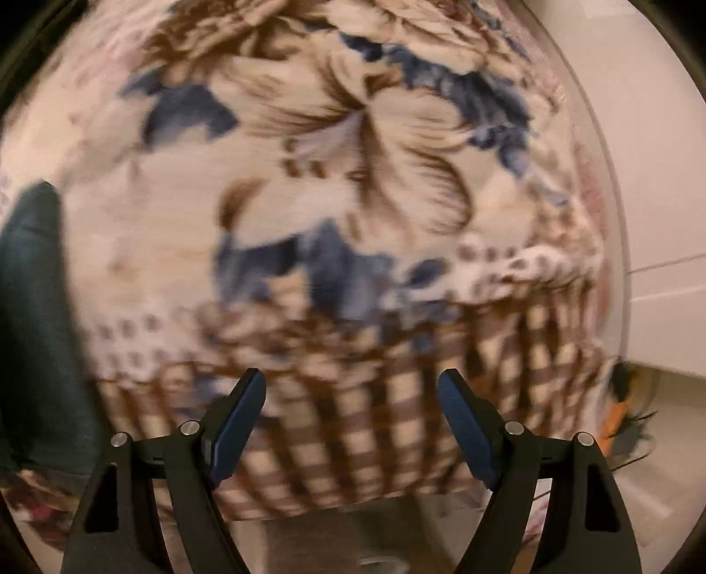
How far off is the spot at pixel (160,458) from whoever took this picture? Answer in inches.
2.2
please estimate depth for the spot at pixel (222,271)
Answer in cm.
15.7
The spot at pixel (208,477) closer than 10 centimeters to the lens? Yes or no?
Yes
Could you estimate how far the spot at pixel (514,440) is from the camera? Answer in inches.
2.4
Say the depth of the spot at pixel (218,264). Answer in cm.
15.6
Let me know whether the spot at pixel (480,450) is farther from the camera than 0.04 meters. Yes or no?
Yes
